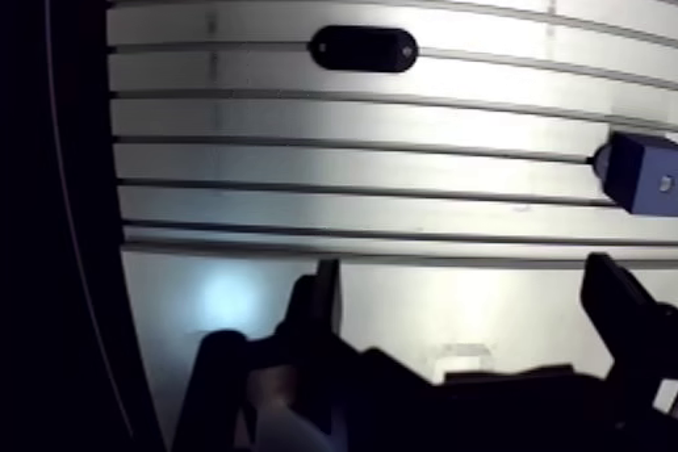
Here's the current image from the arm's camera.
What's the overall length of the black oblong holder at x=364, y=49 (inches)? about 4.3 in
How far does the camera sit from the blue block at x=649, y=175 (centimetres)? about 46.5 cm
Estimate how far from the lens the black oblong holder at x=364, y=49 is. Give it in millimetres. about 467 mm
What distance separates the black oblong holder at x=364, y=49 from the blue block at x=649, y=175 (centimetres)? about 31.7 cm
